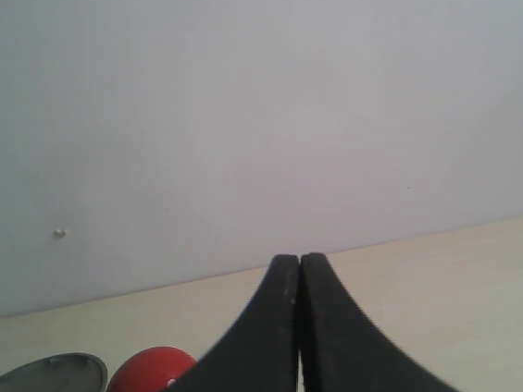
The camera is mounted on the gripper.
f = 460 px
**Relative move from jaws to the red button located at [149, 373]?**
Left 128mm, down 246mm and forward 218mm

